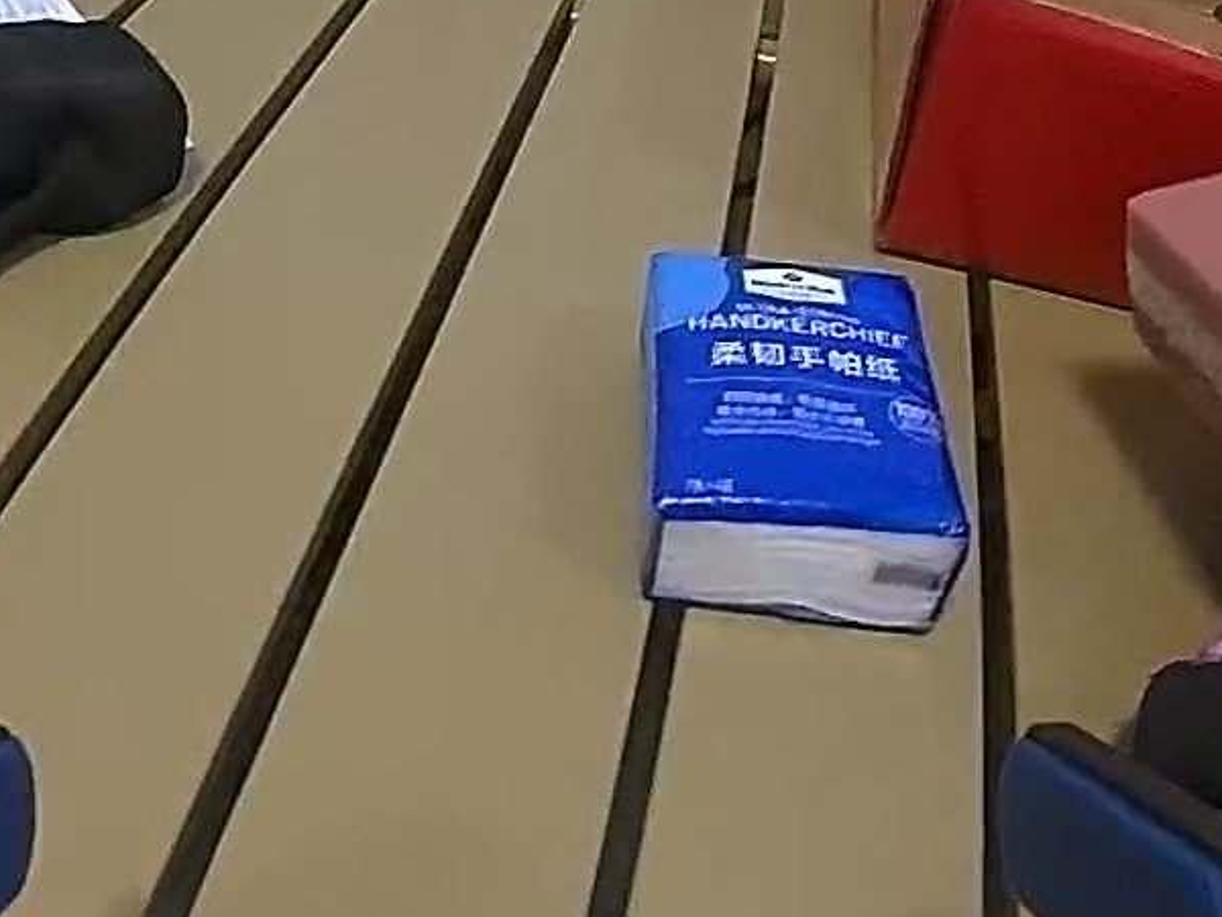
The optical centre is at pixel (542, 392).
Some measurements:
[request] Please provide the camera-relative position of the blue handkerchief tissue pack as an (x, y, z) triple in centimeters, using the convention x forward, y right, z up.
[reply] (26.0, 4.8, -0.8)
